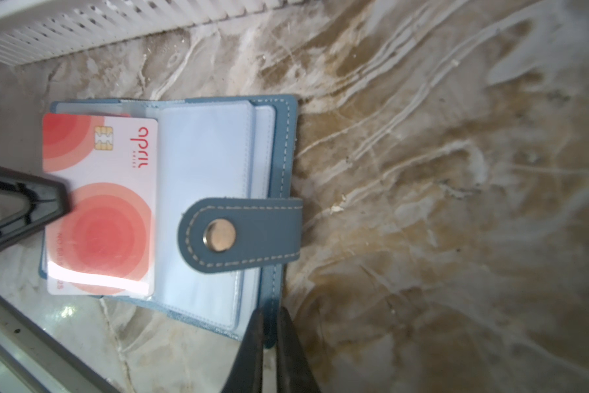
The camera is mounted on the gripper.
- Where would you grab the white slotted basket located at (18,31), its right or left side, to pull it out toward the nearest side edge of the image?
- left
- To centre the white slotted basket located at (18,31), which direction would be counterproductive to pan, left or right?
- right
